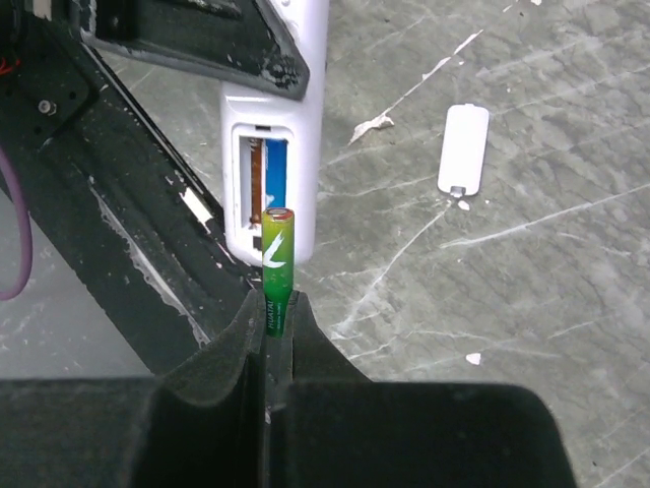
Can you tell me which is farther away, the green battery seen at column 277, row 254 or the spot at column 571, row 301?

the spot at column 571, row 301

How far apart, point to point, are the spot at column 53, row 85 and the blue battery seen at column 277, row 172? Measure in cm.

24.9 cm

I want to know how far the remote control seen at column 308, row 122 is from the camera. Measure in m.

0.185 m

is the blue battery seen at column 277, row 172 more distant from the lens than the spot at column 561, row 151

no

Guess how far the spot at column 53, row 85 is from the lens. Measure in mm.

327 mm

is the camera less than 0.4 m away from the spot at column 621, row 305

yes

